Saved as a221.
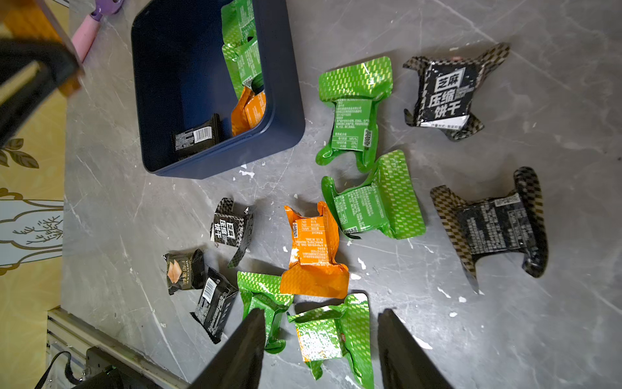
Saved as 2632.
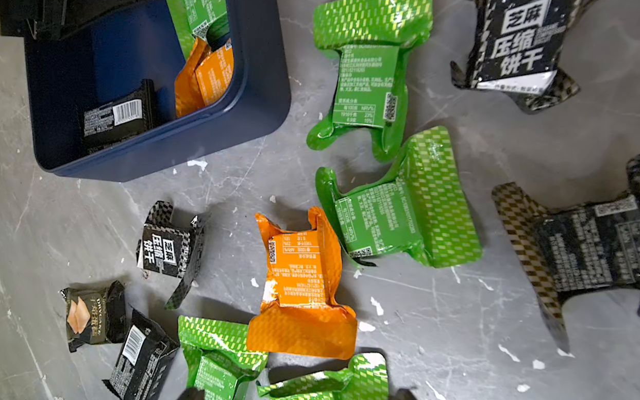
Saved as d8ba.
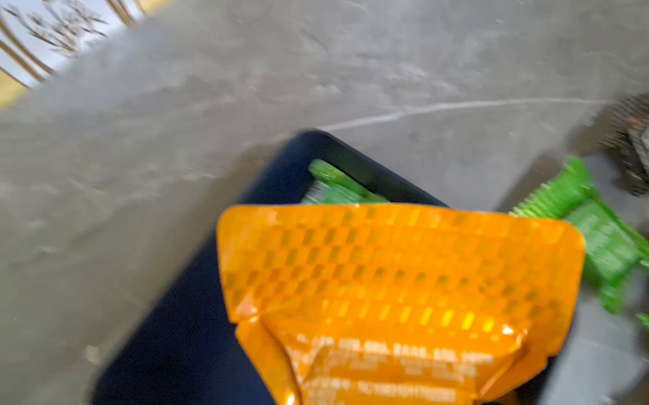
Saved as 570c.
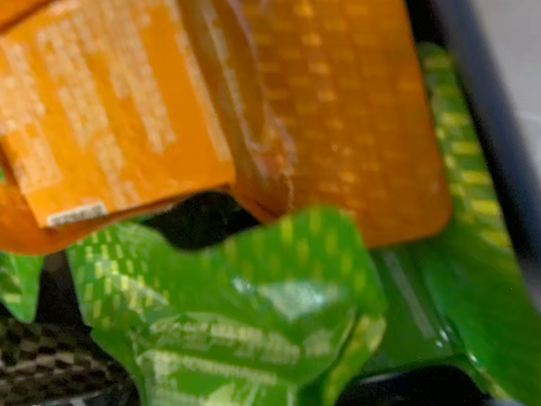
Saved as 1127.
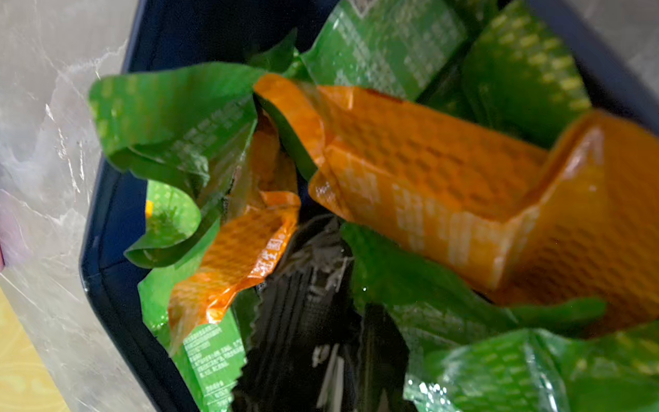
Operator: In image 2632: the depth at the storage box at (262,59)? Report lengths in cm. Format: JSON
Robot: {"answer_cm": 20.1}
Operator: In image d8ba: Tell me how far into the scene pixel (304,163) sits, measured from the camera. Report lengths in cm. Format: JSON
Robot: {"answer_cm": 26.2}
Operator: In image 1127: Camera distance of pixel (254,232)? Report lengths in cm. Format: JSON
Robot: {"answer_cm": 11.3}
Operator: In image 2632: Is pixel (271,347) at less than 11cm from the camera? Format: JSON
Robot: {"answer": false}
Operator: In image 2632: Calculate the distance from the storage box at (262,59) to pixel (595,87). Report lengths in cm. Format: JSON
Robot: {"answer_cm": 16.8}
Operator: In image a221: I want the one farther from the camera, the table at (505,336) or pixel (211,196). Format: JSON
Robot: {"answer": "pixel (211,196)"}
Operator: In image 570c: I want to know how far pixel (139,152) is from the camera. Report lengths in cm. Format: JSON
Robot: {"answer_cm": 6.5}
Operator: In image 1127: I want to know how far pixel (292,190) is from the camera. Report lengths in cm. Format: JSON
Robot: {"answer_cm": 11.4}
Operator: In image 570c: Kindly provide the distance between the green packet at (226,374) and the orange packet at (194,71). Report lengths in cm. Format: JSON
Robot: {"answer_cm": 5.0}
